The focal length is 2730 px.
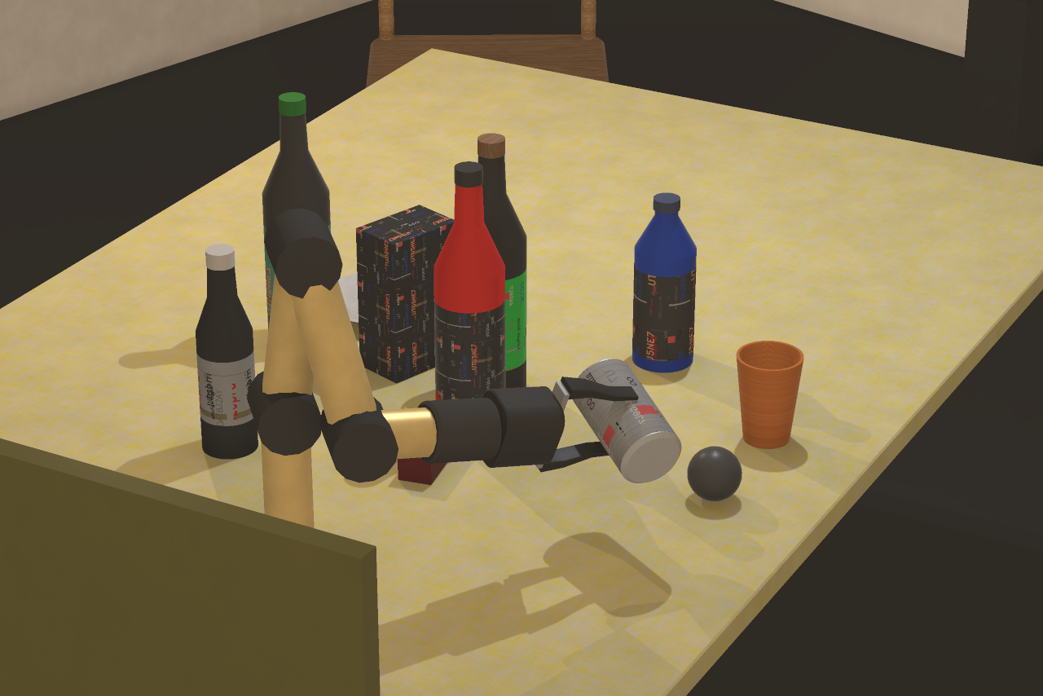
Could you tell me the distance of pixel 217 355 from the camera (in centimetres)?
284.5

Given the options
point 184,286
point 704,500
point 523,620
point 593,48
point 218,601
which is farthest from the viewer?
point 593,48

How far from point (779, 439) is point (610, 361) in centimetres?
28.6

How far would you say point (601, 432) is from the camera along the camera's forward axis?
2.680 metres

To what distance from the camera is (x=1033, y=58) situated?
562.4 cm

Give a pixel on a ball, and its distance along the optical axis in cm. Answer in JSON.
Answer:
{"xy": [715, 473], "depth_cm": 278.5}

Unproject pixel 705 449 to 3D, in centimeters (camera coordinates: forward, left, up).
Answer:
(280.6, -18.9, -10.4)

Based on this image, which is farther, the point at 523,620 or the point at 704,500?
the point at 704,500

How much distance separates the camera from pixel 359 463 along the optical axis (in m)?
2.530

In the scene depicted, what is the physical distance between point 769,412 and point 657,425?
0.906 feet

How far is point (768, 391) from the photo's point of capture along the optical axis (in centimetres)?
288.1

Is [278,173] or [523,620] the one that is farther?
[278,173]

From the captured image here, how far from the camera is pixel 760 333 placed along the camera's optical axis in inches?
124.85

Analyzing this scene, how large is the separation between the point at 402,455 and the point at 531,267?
805 millimetres

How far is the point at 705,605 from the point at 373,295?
1.997 ft

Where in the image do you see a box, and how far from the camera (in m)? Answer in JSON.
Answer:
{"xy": [398, 291], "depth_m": 3.009}

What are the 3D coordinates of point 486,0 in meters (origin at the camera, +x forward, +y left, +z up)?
(6.717, 0.087, 0.856)

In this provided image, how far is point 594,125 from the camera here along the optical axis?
3751mm

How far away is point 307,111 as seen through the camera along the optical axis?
6052mm
